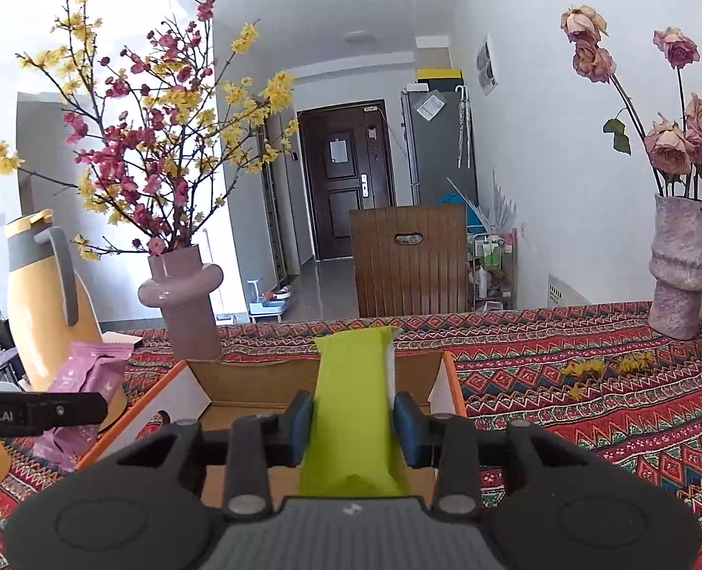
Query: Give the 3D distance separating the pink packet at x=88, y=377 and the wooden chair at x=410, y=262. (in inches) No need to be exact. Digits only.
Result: 42
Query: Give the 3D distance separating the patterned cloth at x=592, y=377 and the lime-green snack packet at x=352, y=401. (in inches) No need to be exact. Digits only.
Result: 16
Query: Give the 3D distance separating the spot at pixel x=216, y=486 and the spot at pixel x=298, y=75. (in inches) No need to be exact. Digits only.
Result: 184
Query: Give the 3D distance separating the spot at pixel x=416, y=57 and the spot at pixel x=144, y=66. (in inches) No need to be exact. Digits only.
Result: 152
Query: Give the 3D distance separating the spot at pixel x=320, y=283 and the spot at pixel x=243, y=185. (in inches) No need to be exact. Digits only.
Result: 52
